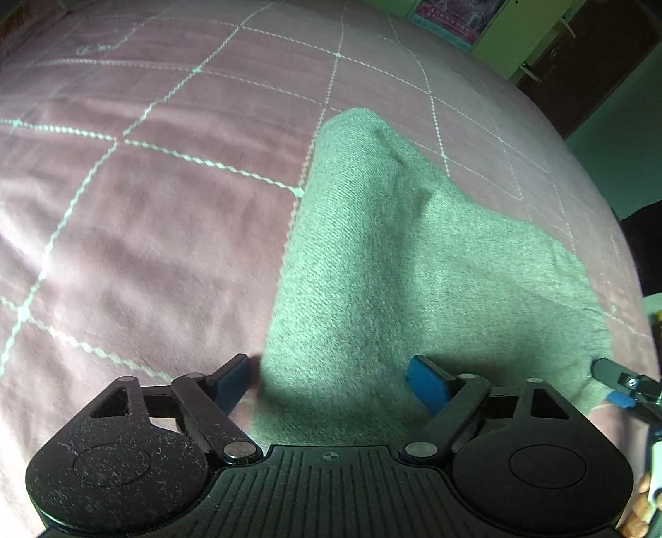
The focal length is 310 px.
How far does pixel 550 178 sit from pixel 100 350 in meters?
0.652

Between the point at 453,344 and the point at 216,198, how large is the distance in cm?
15.9

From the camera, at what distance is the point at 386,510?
0.145ft

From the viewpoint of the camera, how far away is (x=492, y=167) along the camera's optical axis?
13.33 inches

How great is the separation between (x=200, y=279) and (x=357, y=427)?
103 mm

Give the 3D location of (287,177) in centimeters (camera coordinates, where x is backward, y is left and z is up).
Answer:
(-19.1, 3.2, 7.1)

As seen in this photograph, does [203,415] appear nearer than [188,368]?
Yes

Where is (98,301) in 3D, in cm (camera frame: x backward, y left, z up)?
(-11.8, 11.7, -0.8)

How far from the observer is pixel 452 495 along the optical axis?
0.152 feet

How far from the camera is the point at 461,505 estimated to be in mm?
44

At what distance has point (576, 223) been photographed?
418mm

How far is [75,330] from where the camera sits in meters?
0.107

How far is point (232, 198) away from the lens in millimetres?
168

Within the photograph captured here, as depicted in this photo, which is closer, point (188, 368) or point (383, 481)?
point (383, 481)

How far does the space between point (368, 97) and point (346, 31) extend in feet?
0.866

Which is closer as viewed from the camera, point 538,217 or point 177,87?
point 177,87

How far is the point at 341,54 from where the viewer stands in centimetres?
33.4
